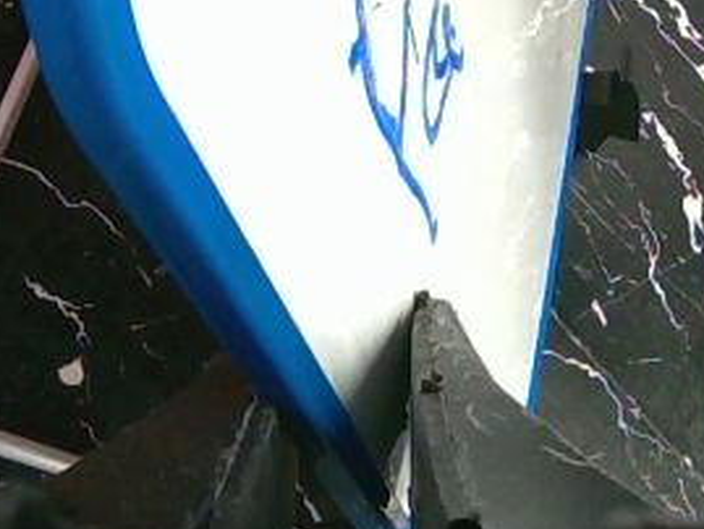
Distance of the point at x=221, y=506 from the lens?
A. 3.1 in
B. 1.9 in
A

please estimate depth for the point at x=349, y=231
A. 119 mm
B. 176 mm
A

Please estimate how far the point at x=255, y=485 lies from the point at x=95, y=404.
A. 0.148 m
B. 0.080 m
A

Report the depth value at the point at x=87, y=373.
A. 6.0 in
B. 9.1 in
B

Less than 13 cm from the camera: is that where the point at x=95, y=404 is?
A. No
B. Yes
A

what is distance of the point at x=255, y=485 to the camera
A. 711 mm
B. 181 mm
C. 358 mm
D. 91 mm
D

